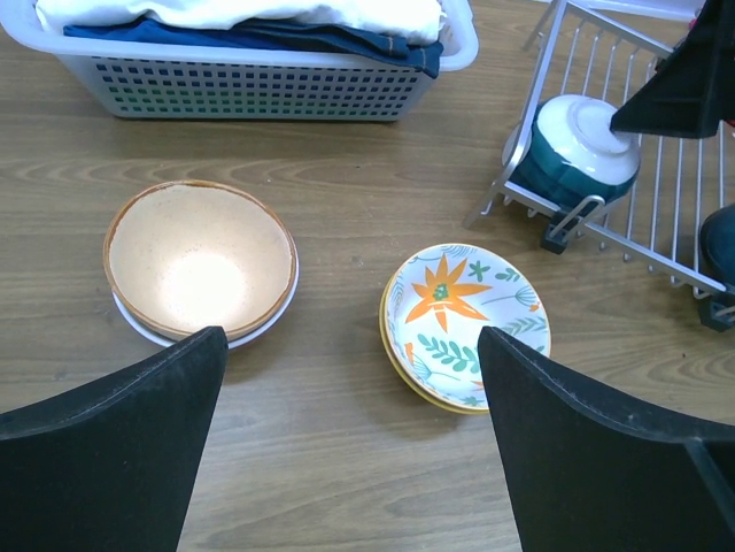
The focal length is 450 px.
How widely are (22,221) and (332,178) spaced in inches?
9.79

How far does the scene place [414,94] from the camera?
0.406m

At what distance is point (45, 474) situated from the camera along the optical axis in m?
0.068

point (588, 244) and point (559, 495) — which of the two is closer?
point (559, 495)

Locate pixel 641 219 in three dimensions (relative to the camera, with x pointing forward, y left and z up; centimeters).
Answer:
(47.6, -28.9, 6.7)

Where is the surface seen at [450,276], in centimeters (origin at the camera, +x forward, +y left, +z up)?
(34.9, -6.2, 0.4)

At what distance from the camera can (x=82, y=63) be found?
316 millimetres

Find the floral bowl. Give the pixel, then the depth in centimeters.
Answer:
[464,321], 35.7 centimeters

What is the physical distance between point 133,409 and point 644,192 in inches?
21.62

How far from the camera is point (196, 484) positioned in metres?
0.292

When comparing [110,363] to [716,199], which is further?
[716,199]

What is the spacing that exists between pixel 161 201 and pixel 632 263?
1.406 feet

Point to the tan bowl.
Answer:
(201, 260)

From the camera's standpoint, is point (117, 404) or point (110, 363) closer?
point (117, 404)

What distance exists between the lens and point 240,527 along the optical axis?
0.941 ft

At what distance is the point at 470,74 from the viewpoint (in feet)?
1.695

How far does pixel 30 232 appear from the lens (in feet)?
1.112

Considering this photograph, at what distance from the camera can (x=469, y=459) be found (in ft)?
1.097

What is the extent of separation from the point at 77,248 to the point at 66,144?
0.337ft
